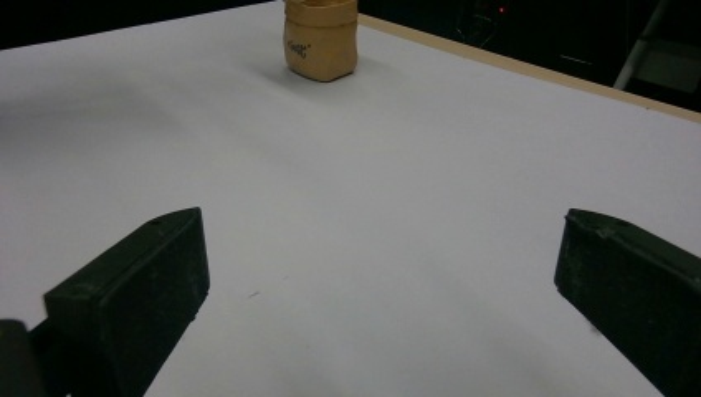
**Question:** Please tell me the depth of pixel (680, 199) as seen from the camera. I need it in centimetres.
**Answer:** 24.4 centimetres.

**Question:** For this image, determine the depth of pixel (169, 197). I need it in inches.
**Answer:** 9.8 inches.

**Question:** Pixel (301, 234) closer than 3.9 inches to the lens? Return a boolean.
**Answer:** False

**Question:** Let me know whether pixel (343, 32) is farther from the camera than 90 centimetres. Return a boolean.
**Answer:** False

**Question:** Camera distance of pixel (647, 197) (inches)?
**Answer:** 9.7 inches.

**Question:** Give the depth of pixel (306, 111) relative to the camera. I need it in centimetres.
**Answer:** 34.1 centimetres.

